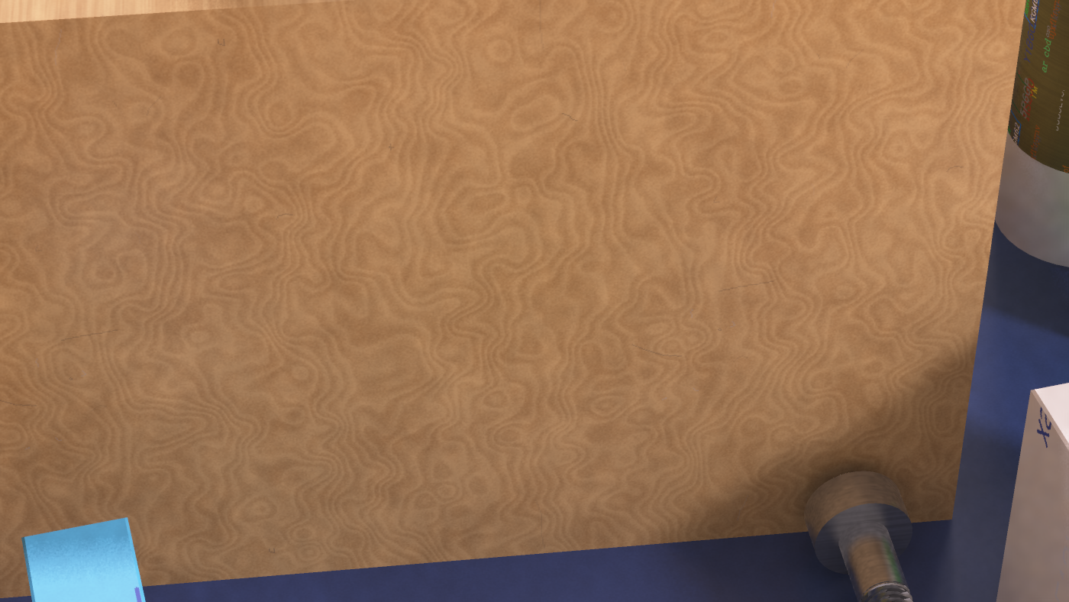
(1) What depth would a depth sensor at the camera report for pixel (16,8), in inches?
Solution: 25.8
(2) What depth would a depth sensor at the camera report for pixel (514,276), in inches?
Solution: 28.5
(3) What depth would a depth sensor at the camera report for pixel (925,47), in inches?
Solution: 27.1
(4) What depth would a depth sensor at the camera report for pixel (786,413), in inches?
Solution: 30.3
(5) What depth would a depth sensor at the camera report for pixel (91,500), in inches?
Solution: 29.9
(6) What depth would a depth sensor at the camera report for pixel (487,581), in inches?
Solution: 31.0
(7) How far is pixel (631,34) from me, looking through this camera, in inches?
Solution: 26.5
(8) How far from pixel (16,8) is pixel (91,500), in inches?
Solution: 6.7
